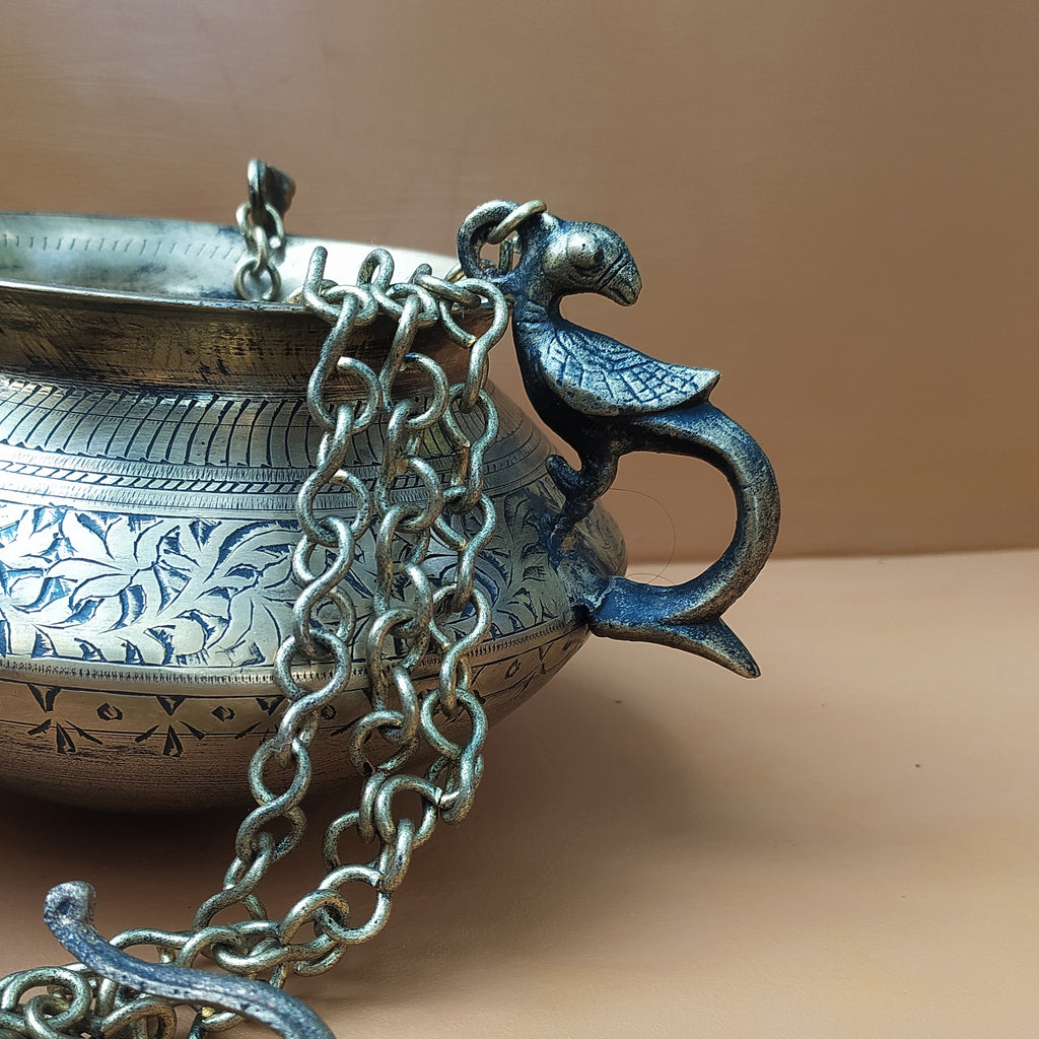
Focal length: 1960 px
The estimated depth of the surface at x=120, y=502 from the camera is 0.267 m.
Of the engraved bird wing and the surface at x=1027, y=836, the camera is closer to the engraved bird wing.
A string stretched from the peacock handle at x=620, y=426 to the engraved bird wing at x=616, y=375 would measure 0.008 m.
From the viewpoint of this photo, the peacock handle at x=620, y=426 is 0.286 m away.
